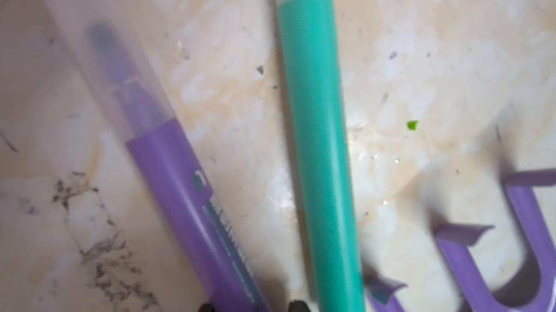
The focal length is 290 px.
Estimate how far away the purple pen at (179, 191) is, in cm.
8.0
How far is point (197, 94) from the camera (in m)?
0.08
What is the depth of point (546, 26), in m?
0.10
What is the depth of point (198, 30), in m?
0.08
